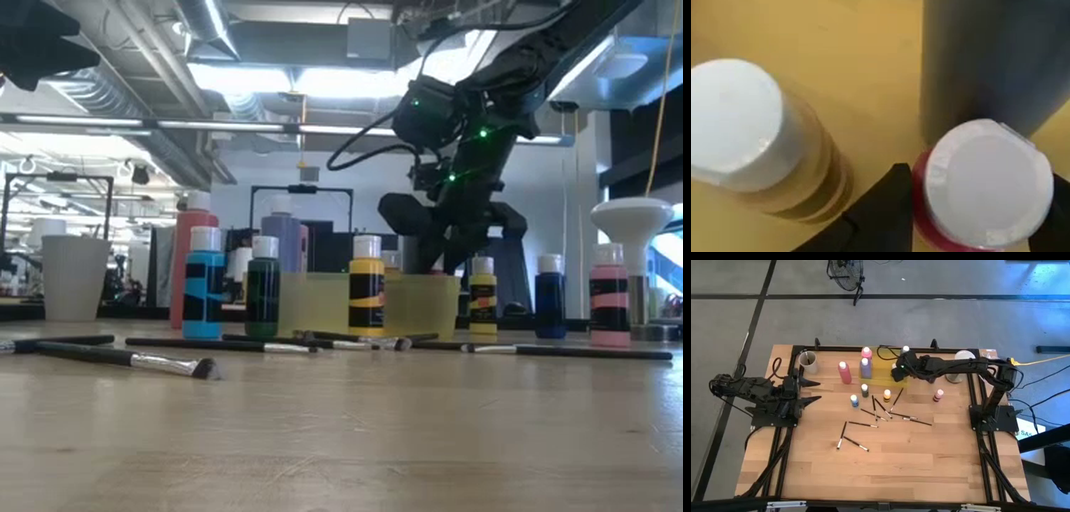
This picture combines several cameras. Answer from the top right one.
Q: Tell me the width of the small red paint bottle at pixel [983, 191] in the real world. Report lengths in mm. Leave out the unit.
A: 27
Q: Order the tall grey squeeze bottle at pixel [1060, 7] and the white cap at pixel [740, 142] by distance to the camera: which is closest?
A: tall grey squeeze bottle
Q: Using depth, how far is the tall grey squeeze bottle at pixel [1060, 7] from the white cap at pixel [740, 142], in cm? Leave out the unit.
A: 6.7
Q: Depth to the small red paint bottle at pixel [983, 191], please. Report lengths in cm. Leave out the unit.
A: 8.2
